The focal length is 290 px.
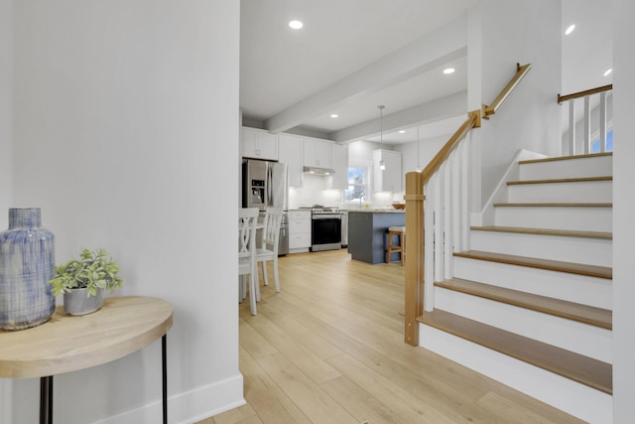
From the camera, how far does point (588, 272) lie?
5.17ft

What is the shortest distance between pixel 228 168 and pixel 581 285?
2027 mm

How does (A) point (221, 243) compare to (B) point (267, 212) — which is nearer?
(A) point (221, 243)

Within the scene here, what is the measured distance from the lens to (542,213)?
7.70ft

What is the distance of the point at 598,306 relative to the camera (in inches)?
61.9

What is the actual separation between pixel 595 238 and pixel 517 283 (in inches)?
20.4

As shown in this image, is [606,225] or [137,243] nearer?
[137,243]

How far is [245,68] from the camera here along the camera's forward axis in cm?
388

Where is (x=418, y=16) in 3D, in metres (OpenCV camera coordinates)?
(0.97, -1.88, 2.79)

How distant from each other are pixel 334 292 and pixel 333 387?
1701 mm

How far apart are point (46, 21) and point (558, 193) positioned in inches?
134

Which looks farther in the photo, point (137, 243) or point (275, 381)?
point (275, 381)

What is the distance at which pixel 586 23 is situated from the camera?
3432 millimetres

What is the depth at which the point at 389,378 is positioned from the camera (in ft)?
5.29

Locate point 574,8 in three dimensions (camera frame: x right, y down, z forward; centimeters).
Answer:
(285, -225, 321)

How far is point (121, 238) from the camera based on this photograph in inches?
45.3

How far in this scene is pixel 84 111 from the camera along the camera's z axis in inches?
42.8

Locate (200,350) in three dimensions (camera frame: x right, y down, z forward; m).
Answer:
(-0.53, 0.63, 1.32)

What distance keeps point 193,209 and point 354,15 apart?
258cm

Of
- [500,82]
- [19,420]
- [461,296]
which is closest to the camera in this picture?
[19,420]

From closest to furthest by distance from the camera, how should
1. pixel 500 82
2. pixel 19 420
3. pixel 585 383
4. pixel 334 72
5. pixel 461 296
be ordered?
pixel 19 420 < pixel 585 383 < pixel 461 296 < pixel 500 82 < pixel 334 72

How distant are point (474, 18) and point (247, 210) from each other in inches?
105

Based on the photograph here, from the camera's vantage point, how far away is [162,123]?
4.02 feet
